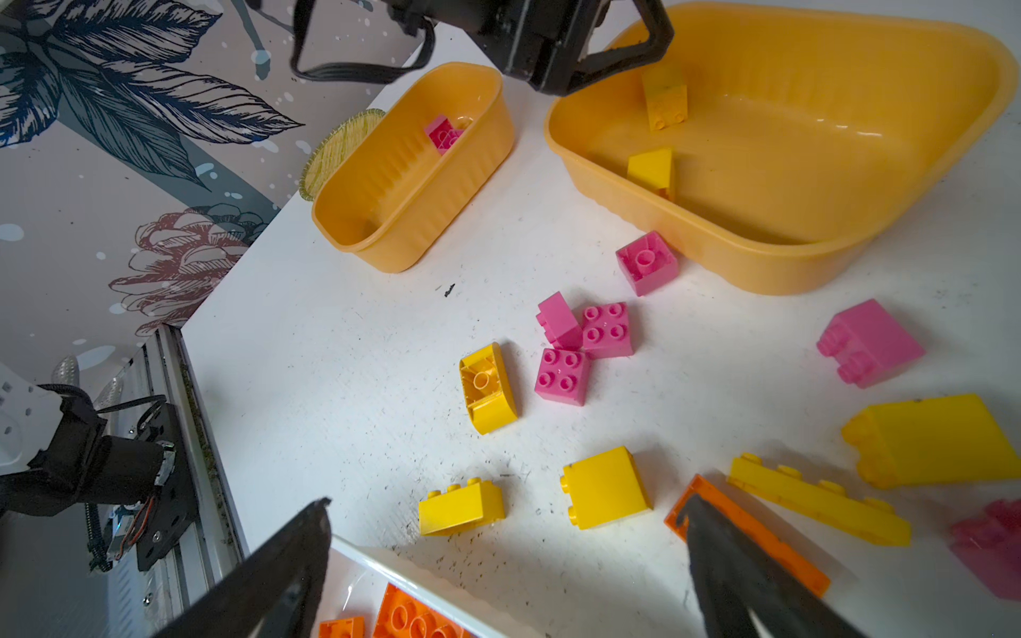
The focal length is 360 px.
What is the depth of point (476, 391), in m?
0.280
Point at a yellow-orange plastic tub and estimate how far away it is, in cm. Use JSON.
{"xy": [427, 187], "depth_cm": 34.9}
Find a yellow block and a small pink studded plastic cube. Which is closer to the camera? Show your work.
Yellow block: at (867, 519), depth ≈ 15.2 cm
Small pink studded plastic cube: at (873, 349), depth ≈ 17.4 cm
Compare the depths: 15.2 < 17.4
Closer: yellow block
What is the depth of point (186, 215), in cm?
59.4
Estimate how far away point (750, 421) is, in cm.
20.9
